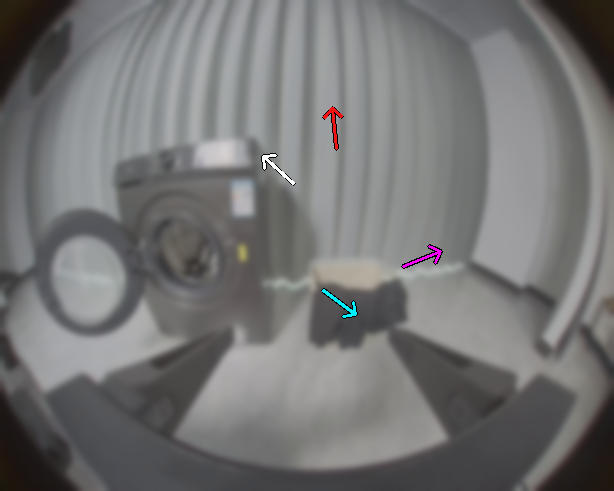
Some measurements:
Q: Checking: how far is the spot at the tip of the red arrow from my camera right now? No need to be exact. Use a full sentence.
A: The depth at the spot at the tip of the red arrow is 0.85 meters.
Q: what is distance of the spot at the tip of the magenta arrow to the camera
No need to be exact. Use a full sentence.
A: From the viewpoint of this photo, the spot at the tip of the magenta arrow is 1.35 meters away.
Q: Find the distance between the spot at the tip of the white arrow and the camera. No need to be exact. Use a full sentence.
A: Looking through the camera, the spot at the tip of the white arrow is about 0.57 meters away.
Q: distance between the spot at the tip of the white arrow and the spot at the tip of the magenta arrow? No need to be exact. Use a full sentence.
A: From the spot at the tip of the white arrow to the spot at the tip of the magenta arrow it is 1.71 meters.
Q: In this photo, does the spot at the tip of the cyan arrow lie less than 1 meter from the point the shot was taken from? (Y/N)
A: Y
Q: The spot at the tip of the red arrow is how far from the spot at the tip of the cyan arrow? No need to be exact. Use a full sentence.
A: The straight-line distance between the spot at the tip of the cyan arrow and the spot at the tip of the red arrow is 1.14 meters.
